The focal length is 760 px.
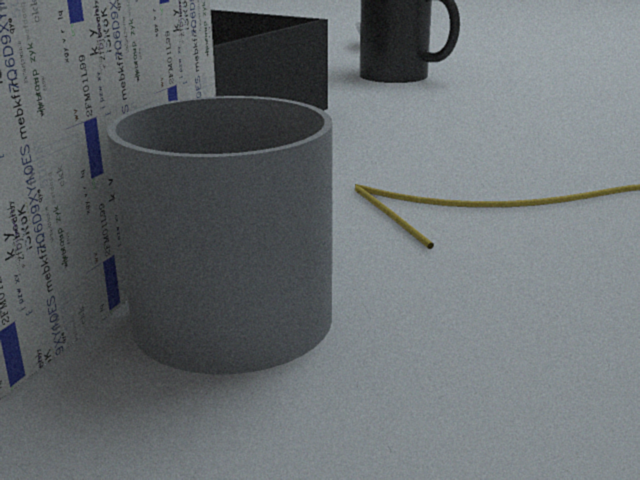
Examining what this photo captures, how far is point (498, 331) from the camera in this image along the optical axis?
317mm

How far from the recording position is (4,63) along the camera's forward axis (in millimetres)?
253

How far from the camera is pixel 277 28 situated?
2.119ft

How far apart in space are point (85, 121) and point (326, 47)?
365 mm

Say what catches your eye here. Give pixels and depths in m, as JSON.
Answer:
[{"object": "mug", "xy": [225, 230], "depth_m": 0.265}]

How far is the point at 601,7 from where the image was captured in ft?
4.070

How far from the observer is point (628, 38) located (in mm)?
968

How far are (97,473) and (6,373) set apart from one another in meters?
0.062

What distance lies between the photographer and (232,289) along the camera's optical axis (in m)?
0.275

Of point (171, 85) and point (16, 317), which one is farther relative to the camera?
point (171, 85)

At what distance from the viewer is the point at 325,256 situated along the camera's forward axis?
0.981 feet

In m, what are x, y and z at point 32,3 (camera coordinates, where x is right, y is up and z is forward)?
(-0.099, 0.081, 0.261)

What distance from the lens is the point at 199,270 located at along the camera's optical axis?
0.890 ft

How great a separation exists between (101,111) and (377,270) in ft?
0.486

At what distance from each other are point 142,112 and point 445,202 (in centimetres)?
19.9

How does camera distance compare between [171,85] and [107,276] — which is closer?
[107,276]

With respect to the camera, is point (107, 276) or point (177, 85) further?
point (177, 85)

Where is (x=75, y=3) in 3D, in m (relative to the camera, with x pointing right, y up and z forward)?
(-0.090, 0.087, 0.281)
